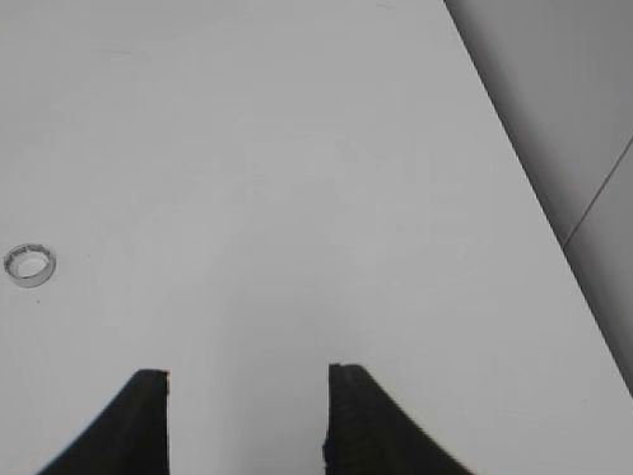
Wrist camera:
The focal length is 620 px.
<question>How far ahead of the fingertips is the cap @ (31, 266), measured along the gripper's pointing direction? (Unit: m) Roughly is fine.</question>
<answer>approx. 0.30 m</answer>
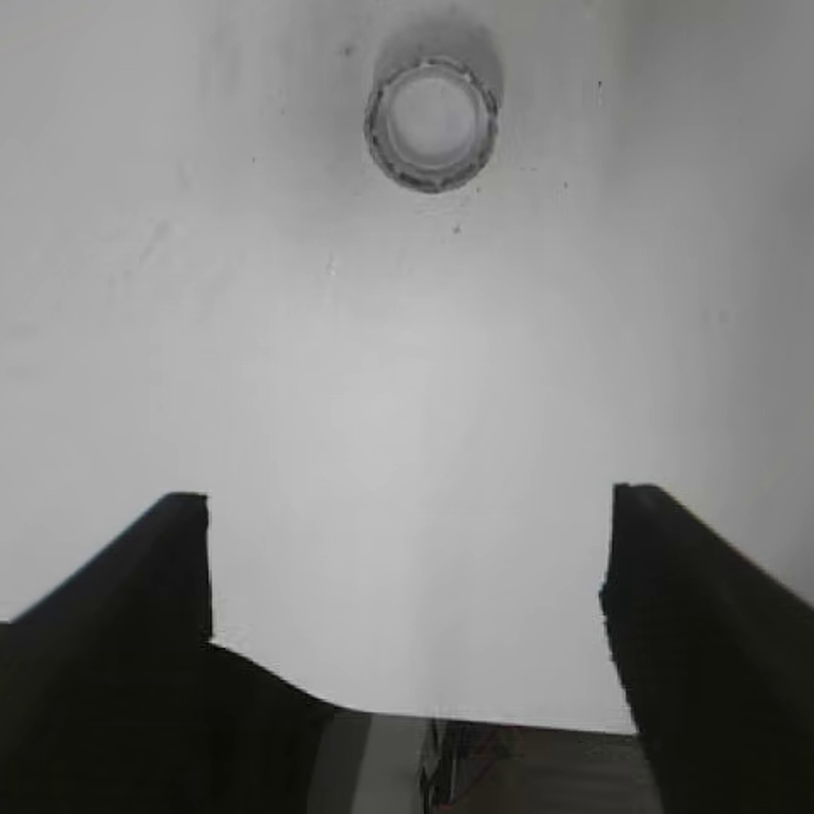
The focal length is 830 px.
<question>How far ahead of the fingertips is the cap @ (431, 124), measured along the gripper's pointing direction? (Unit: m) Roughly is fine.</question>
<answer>approx. 0.10 m</answer>
